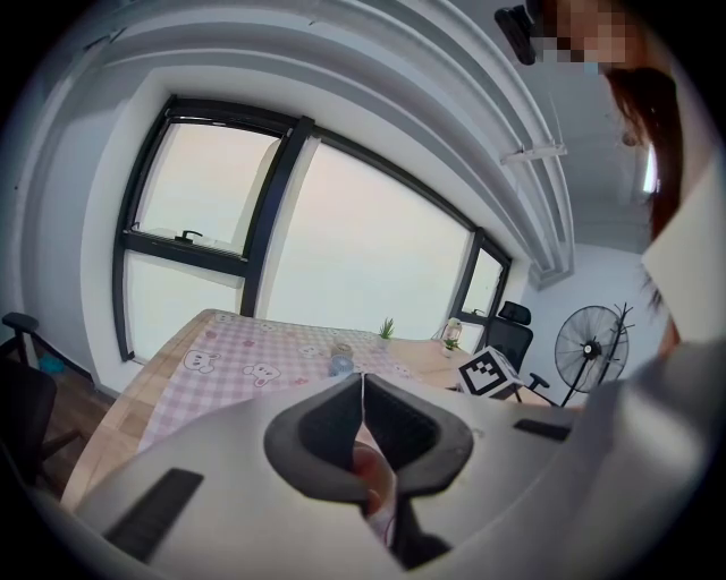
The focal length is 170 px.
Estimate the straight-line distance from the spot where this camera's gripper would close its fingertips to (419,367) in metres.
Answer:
0.631

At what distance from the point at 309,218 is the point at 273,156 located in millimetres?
393

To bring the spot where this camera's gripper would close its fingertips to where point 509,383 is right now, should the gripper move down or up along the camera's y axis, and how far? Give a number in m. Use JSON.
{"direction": "down", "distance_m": 0.064}

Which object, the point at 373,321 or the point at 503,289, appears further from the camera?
the point at 503,289

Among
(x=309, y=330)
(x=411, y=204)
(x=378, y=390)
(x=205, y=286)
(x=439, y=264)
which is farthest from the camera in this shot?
(x=439, y=264)

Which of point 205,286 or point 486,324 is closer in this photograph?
point 205,286

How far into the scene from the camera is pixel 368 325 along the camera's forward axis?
1.260m

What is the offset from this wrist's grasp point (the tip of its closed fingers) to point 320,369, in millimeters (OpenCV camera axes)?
(-128, 175, 345)

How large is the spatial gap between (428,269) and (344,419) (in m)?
1.427

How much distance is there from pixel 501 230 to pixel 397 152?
47.33 inches

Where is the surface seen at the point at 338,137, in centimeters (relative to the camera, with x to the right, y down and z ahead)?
(-14.3, -91.3, 81.7)

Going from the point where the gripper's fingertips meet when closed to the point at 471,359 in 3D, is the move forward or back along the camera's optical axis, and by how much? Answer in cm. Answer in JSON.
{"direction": "forward", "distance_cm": 10.4}

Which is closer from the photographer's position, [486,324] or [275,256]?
[275,256]

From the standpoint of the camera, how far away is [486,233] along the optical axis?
1.502 meters

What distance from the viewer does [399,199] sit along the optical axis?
113.0cm

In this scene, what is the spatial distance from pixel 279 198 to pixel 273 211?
0.070 m

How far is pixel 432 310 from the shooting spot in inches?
59.55

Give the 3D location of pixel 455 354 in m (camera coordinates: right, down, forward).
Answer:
(0.546, 0.377, 0.901)

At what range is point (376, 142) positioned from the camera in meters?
0.811

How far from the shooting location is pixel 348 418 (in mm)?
85

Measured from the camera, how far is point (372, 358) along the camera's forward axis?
61.6 cm

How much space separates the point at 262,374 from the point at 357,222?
97.0 centimetres

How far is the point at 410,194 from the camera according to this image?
1.150 m

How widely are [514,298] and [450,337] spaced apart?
1.690 meters

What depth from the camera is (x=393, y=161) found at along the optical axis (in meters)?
0.964

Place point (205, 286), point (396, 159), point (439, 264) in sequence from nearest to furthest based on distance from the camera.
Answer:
point (205, 286) < point (396, 159) < point (439, 264)

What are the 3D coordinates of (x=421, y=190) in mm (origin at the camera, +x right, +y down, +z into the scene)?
(434, -735, 1124)
